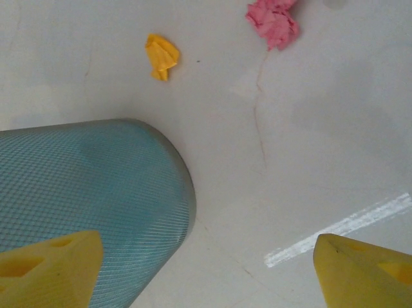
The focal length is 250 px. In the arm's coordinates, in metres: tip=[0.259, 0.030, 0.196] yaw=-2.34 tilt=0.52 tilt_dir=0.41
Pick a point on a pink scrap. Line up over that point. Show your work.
Pink scrap: pixel (274, 22)
Going straight down, the gripper lands at: (294, 143)
Gap right in the picture: about -0.022 m
Gap up in the picture: about 0.106 m
Picture right, in the arm's axes = (cos(yaw), sin(yaw)) = (cos(-2.34), sin(-2.34)) = (-0.696, -0.718)
Picture up, in the arm's axes = (-sin(yaw), cos(yaw)) = (0.718, -0.696)
Move = gap right * picture right + gap up * picture up = -0.022 * (-0.696, -0.718) + 0.106 * (0.718, -0.696) = (0.091, -0.058) m
Goal = tip + move = (0.259, 0.030) + (0.091, -0.058) = (0.350, -0.028) m
Distance to move = sqrt(0.091^2 + (-0.058)^2) = 0.108 m
Lined up to begin with (within 0.02 m)? 0.108 >= 0.02, so no
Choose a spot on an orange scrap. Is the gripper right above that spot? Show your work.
Orange scrap: pixel (161, 56)
Going straight down, the gripper lands at: (294, 143)
Gap right in the picture: about -0.150 m
Gap up in the picture: about 0.086 m
Picture right, in the arm's axes = (cos(yaw), sin(yaw)) = (cos(-2.34), sin(-2.34)) = (-0.696, -0.718)
Picture up, in the arm's axes = (-sin(yaw), cos(yaw)) = (0.718, -0.696)
Move = gap right * picture right + gap up * picture up = -0.150 * (-0.696, -0.718) + 0.086 * (0.718, -0.696) = (0.166, 0.048) m
Goal = tip + move = (0.259, 0.030) + (0.166, 0.048) = (0.425, 0.078) m
Distance to move = sqrt(0.166^2 + 0.048^2) = 0.173 m
Lined up (within 0.02 m)? 0.173 >= 0.02, so no
